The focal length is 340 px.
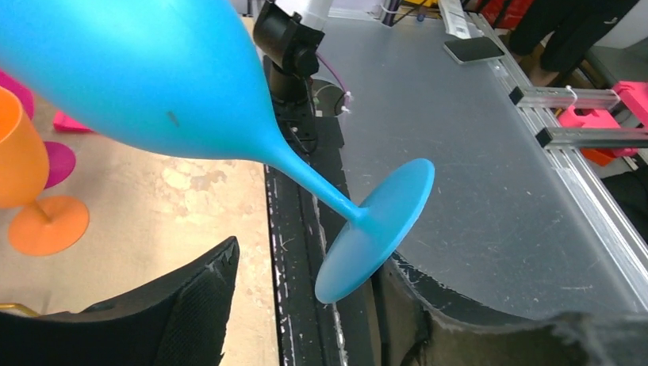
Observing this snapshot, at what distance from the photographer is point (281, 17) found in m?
0.430

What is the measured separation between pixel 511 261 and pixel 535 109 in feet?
1.254

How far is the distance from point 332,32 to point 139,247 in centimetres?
54.5

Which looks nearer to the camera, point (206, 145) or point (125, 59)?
point (125, 59)

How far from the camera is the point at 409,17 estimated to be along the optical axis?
80.2 centimetres

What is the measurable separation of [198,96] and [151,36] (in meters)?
0.021

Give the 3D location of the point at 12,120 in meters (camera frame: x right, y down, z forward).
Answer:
(-0.263, -0.053, 0.286)

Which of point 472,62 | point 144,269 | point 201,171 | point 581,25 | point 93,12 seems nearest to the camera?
point 93,12

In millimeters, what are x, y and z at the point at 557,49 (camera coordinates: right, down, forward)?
(1231, -704, 1780)

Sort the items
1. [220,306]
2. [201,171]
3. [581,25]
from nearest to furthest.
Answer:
[220,306]
[201,171]
[581,25]

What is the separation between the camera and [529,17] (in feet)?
5.920

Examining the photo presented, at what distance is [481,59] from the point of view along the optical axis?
75.6 cm

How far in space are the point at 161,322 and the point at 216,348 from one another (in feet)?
0.151

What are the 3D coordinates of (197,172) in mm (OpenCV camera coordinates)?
(-170, -14, 457)

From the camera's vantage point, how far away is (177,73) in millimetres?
106

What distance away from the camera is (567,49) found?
5.776ft

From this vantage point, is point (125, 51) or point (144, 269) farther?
point (144, 269)

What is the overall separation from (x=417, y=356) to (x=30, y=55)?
0.447ft

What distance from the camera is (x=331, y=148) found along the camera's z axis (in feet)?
1.699

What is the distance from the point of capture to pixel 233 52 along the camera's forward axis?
0.116m

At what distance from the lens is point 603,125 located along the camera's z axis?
72.9 centimetres

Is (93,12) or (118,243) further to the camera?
(118,243)

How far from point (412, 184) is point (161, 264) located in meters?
0.347
